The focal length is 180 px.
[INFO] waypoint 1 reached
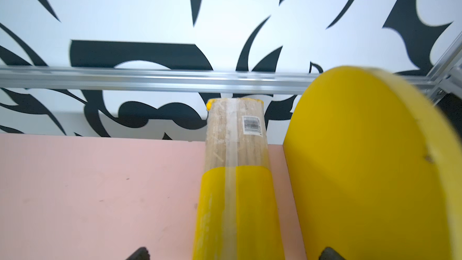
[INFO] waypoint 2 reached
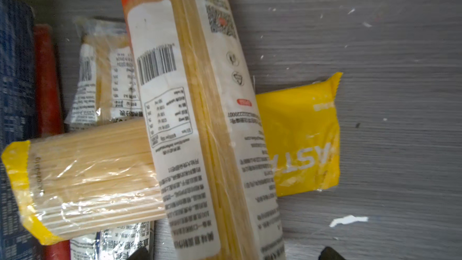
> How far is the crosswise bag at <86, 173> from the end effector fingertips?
~12.6 cm
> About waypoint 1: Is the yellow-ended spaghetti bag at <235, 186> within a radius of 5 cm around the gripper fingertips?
no
